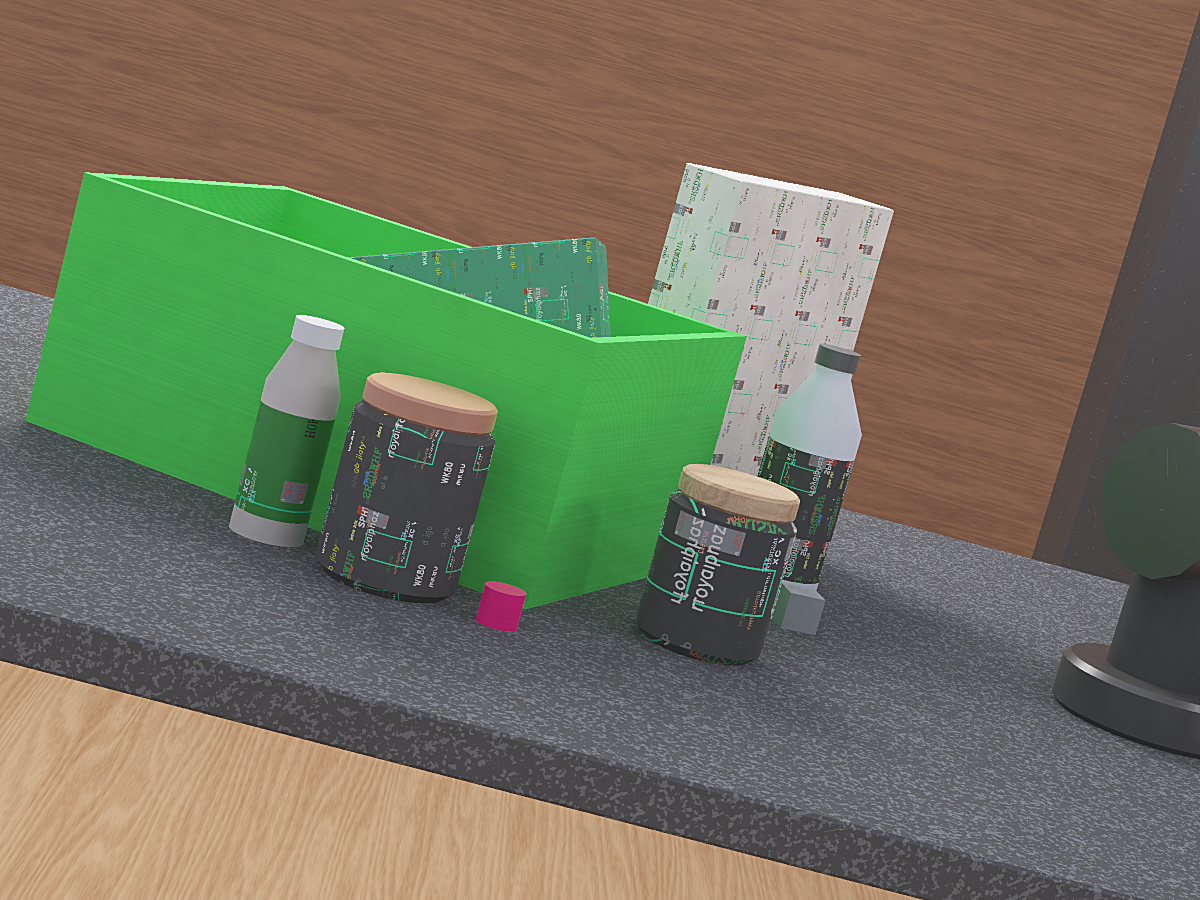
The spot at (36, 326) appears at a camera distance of 2.10m.
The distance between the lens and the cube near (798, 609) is 1.77m.
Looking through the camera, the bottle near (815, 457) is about 1.83m away.
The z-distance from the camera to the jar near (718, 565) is 1.60m.
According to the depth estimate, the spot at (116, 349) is 1.73m from the camera.
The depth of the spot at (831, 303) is 1.99m.
